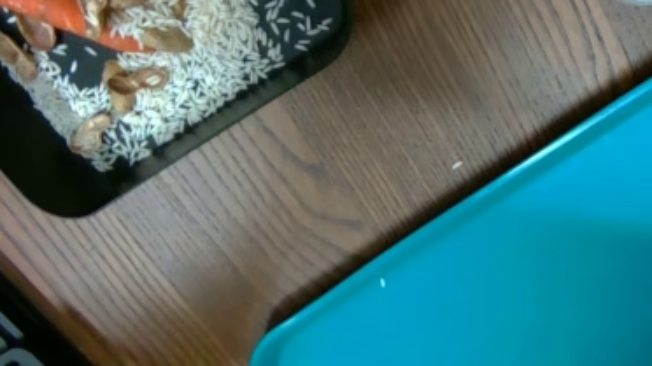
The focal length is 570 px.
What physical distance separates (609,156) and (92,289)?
1.011 ft

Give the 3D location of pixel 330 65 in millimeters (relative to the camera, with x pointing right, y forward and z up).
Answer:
(4, 292, 59)

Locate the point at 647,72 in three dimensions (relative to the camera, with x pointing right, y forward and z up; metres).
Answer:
(0.161, 0.265, 0.056)

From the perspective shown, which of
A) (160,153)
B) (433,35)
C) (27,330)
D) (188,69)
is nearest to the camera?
(433,35)

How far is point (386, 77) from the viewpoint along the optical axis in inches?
11.42

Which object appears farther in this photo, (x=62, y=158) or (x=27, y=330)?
(x=27, y=330)

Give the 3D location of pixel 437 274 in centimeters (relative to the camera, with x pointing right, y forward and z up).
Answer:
(6.4, 32.0, -5.2)

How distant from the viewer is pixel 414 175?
1.001ft

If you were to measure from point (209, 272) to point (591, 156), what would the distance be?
0.226m

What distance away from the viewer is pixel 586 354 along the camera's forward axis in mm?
321

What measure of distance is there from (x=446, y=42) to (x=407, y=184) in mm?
78

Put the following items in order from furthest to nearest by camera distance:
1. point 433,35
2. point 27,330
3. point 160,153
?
1. point 27,330
2. point 160,153
3. point 433,35

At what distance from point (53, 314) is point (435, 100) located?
26.7 centimetres

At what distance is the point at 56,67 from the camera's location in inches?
12.40

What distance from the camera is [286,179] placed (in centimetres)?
31.8

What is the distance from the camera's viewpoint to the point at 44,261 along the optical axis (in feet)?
1.188

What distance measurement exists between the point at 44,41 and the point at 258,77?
0.106 metres

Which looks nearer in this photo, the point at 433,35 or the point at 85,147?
the point at 433,35

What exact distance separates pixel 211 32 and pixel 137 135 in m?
0.072

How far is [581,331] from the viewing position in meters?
0.316

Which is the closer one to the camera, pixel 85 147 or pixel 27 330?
pixel 85 147

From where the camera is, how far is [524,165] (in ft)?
0.925

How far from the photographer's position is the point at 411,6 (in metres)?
0.277
